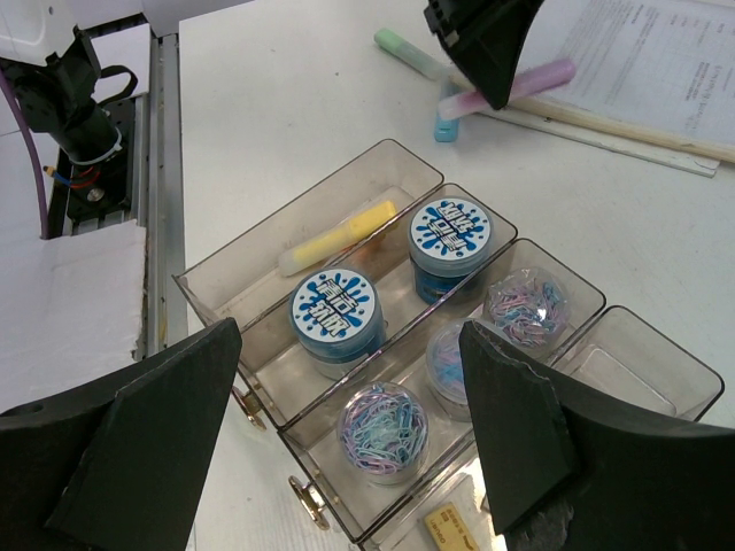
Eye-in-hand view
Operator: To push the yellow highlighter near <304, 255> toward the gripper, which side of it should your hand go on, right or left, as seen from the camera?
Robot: Left.
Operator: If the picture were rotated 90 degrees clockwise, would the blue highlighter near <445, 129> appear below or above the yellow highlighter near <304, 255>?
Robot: Below.
